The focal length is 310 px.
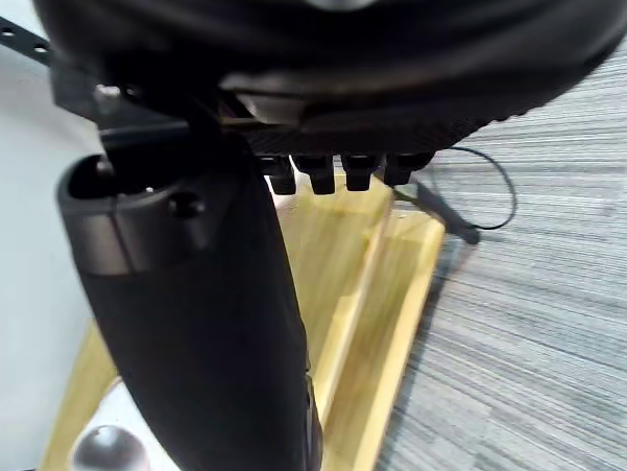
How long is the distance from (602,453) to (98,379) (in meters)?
0.695

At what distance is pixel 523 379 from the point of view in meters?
0.495

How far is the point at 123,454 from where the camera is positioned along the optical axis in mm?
314

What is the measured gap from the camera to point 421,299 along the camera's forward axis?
557 mm

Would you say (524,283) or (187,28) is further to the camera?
(524,283)

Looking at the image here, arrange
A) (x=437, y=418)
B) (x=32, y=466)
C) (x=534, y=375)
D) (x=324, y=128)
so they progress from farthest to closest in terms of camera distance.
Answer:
(x=437, y=418)
(x=534, y=375)
(x=32, y=466)
(x=324, y=128)

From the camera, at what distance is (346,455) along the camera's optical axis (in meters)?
0.535

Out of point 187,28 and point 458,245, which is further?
point 458,245

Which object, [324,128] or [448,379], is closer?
[324,128]

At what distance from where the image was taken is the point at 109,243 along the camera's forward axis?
0.040 metres

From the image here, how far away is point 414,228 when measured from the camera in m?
0.552

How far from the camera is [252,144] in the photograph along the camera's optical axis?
2.65 inches

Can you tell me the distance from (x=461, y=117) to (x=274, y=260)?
42mm

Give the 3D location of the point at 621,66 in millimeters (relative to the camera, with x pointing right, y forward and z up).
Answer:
(528, 516, 291)

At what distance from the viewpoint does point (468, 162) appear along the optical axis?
0.663 meters

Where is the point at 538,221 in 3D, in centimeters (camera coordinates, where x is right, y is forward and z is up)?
(39.6, 54.3, 2.3)

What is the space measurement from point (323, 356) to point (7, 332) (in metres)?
0.386

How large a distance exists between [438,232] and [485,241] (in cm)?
11.4

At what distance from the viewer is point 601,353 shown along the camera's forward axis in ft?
1.438

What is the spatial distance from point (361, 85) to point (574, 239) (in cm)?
61.7

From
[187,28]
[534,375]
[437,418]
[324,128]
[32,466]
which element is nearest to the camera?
[187,28]

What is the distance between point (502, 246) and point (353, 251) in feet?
1.062

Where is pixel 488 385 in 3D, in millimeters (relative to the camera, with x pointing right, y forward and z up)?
(299, 526, -257)
